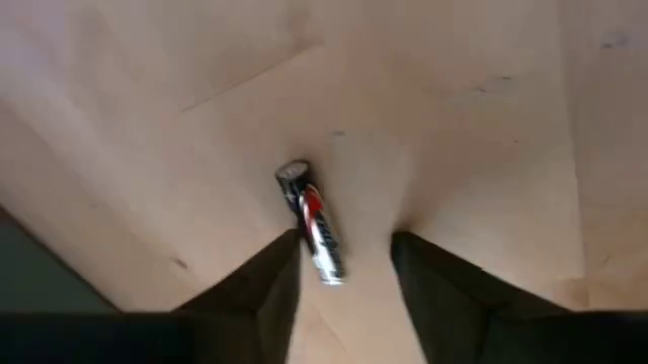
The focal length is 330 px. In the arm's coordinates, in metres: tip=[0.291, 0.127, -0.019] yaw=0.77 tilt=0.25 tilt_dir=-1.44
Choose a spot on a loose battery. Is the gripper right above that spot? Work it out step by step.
Loose battery: pixel (311, 221)
Spot straight below the gripper: (356, 242)
Offset right in the image ≈ -0.010 m
Offset up in the image ≈ 0.022 m
Image right, in the arm's axes = (cos(yaw), sin(yaw)) = (cos(0.77), sin(0.77)) = (0.718, 0.696)
Image up, in the arm's axes = (-sin(yaw), cos(yaw)) = (-0.696, 0.718)
Move = offset right · image right + offset up · image up = -0.010 · (0.718, 0.696) + 0.022 · (-0.696, 0.718) = (-0.022, 0.009) m
Target = tip + move = (0.291, 0.127) + (-0.022, 0.009) = (0.269, 0.136) m
Length of the move = √((-0.022)² + 0.009²) = 0.024 m
Lined up (within 0.02 m)? 0.024 ≥ 0.02, so no
